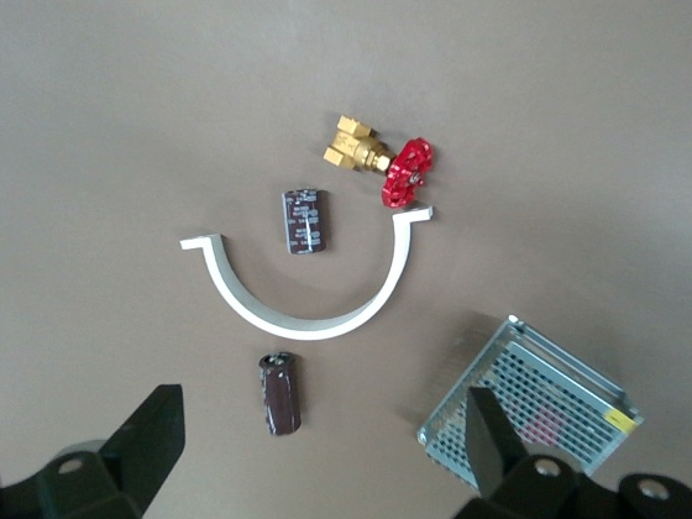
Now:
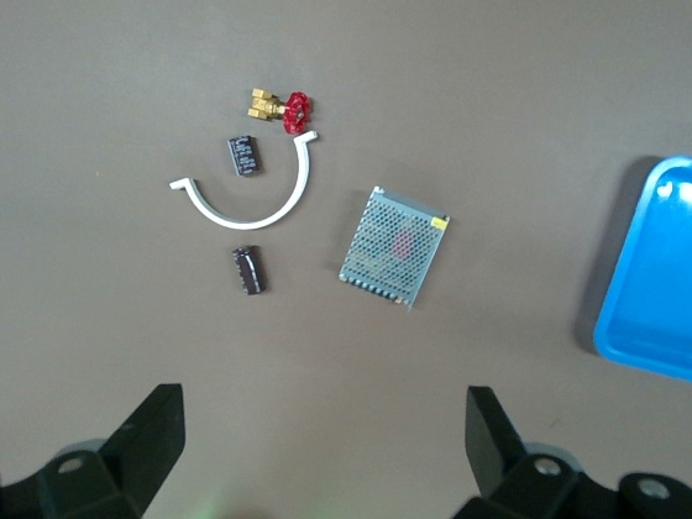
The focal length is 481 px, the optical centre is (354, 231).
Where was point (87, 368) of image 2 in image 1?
[33, 455]
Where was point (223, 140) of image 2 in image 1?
[276, 185]
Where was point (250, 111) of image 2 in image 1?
[328, 153]
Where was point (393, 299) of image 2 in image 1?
hidden
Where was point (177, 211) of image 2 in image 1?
[188, 277]
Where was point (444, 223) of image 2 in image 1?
[628, 422]
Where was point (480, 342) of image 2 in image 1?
out of view
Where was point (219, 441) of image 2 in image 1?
out of view
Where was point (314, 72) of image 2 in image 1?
[451, 103]
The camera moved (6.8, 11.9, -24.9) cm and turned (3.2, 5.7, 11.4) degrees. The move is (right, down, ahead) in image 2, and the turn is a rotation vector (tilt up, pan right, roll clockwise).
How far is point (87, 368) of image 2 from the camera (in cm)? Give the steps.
In image 1: (33, 455)
Lens distortion: small
Corrected for the turn = (33, 455) rotated by (-3.2, -5.7, -11.4) degrees = (7, 578)
Shift in y = 578 − 368 = 210 px
Pixels from centre = 578 − 231 = 347 px
Depth = (focal length × move down − pixels from centre × move ahead) / shift = (481 × 11.9 − 347 × (-24.9)) / 210 = (5723.9 − (-8640.3)) / 210 = 14364.2 / 210 = 68.4 cm
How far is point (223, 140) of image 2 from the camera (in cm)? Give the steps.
In image 1: (276, 185)
Lens distortion: small
Corrected for the turn = (276, 185) rotated by (-3.2, -5.7, -11.4) degrees = (221, 233)
Shift in y = 233 − 140 = 93 px
Pixels from centre = 233 − 231 = 2 px
Depth = (focal length × move down − pixels from centre × move ahead) / shift = (481 × 11.9 − 2 × (-24.9)) / 93 = (5723.9 − (-49.8)) / 93 = 5773.7 / 93 = 62.1 cm
